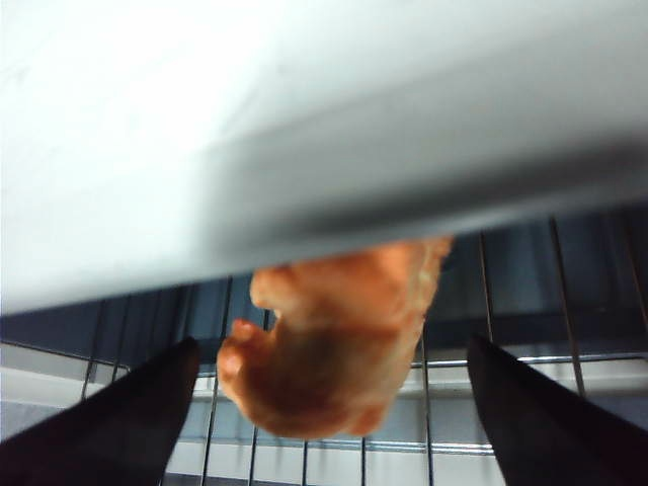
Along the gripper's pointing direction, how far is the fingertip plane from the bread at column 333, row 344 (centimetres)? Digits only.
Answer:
0.6
